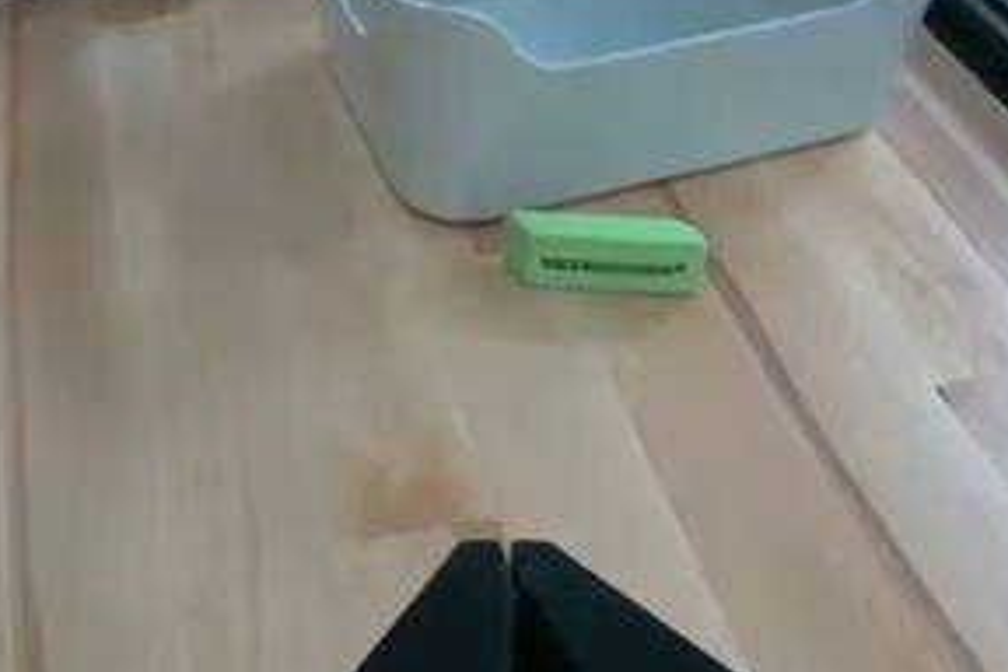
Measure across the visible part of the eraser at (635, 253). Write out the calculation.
True size: about 6.0 cm
Endpoints: (504, 248), (707, 256)
Size in the image = sqrt((707 - 504)^2 + (256 - 248)^2) = 203 px
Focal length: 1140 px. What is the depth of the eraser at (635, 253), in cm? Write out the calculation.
Distance from the camera = focal length * true size / size in the image = 1140 * 6.0 / 203 = 33.7 cm
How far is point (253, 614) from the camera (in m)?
0.276
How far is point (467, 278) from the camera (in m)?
0.354
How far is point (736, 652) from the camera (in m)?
0.268
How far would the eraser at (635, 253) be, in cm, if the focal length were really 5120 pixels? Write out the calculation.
Distance from the camera = focal length * true size / size in the image = 5120 * 6.0 / 203 = 151.3 cm
